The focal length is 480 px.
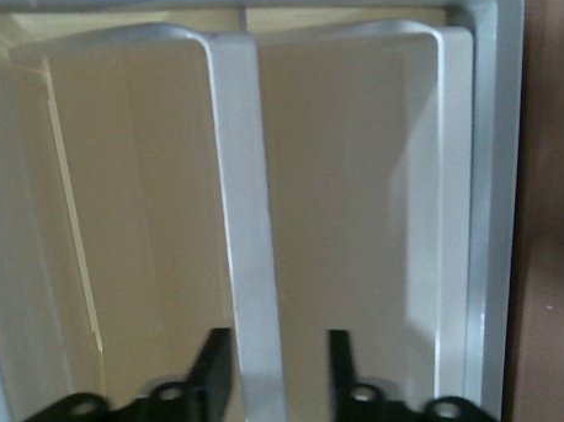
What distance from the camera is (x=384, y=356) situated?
0.220 metres

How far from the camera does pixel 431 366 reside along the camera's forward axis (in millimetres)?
168

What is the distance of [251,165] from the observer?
0.374 ft

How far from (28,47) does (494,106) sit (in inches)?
6.21

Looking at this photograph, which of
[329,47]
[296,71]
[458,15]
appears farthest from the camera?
[296,71]

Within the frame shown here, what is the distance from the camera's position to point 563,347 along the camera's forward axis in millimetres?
147

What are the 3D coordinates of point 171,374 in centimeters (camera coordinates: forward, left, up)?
(37.6, 8.4, -12.6)

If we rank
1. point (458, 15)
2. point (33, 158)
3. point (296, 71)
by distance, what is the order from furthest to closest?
point (296, 71) → point (33, 158) → point (458, 15)

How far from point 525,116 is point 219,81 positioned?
101 millimetres

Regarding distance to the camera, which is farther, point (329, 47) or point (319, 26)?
point (329, 47)

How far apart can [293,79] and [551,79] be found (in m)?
0.142

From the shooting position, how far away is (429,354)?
17.0cm

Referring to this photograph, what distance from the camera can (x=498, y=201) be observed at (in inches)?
5.81

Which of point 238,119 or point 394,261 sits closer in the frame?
point 238,119

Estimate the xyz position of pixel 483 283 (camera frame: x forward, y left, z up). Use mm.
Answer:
(155, -67, -24)

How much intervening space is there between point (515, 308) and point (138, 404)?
12.5 centimetres

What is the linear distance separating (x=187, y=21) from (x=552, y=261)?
0.128 meters

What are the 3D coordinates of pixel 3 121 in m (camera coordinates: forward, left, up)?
(0.147, 0.084, 0.027)

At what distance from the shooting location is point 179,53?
114 mm

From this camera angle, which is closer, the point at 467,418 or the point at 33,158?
the point at 467,418

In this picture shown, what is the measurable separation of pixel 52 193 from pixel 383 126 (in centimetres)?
16.8

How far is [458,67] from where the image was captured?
137 mm

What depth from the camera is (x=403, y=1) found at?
0.400 ft
